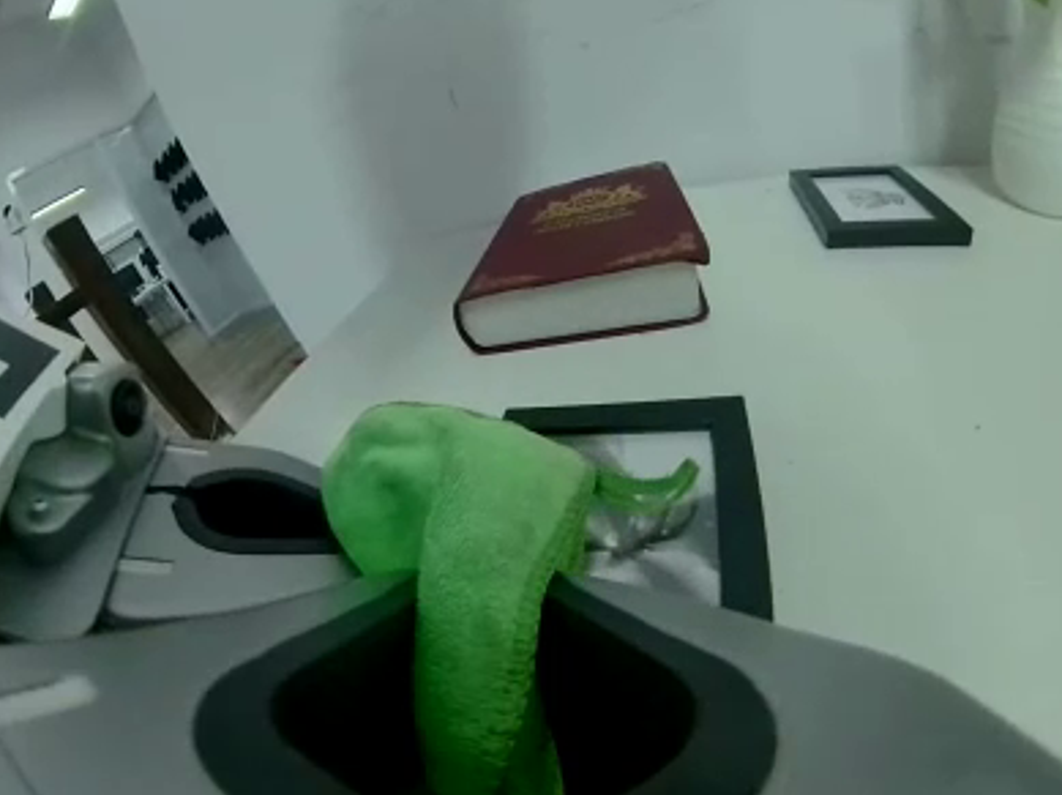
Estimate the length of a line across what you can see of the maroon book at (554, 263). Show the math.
Actual size ≈ 14.9 cm
Endpoints: (470, 279), (703, 237)
Size in the image = √((703 − 470)² + (279 − 237)²) = 237 px
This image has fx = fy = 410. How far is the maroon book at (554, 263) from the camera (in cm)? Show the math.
Depth = focal length × actual size ÷ size in the image = 410 × 14.9 ÷ 237 = 25.8 cm
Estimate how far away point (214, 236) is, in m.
3.669
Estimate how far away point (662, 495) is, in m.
0.145
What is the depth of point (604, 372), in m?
0.227
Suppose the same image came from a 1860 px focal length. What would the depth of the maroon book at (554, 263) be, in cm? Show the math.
Depth = focal length × actual size ÷ size in the image = 1860 × 14.9 ÷ 237 = 116.9 cm
